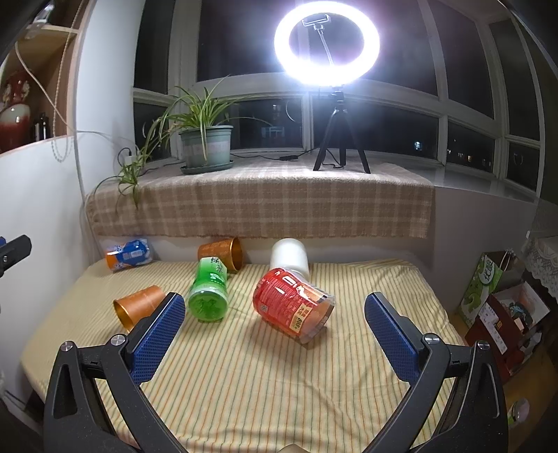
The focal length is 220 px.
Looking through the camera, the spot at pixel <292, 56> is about 39.0 centimeters away.
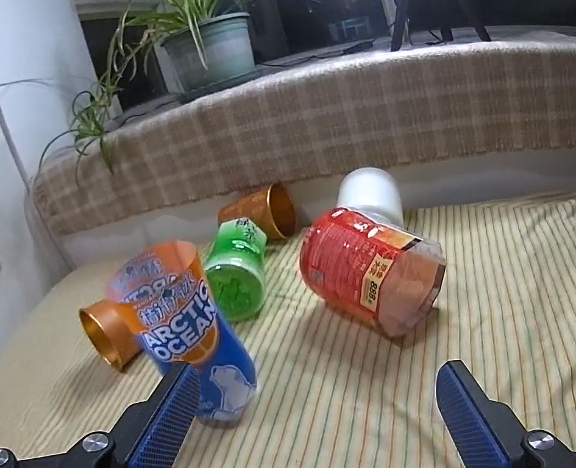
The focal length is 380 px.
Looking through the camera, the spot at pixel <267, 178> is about 48.1 centimeters away.
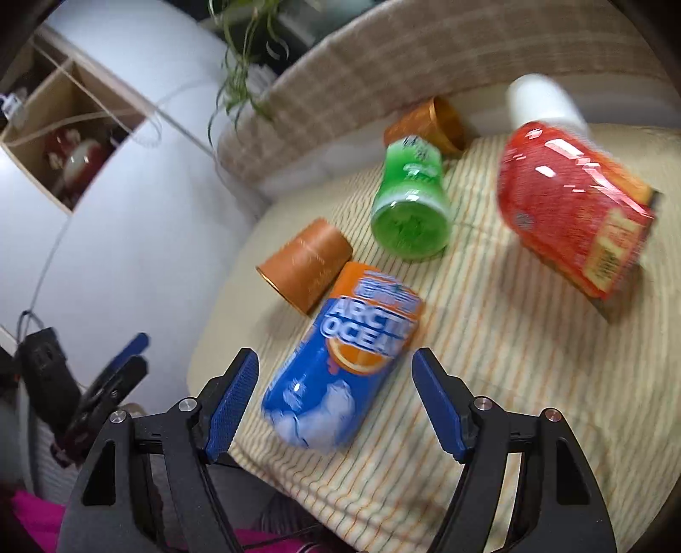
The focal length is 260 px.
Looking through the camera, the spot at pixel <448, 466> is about 11.4 centimeters away.
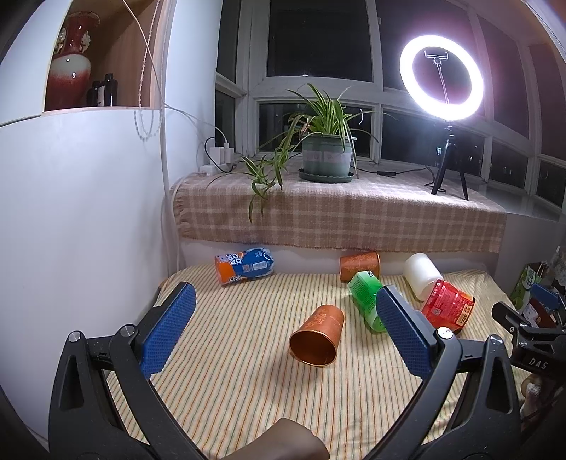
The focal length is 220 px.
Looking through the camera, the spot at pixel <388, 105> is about 95.8 centimeters away.
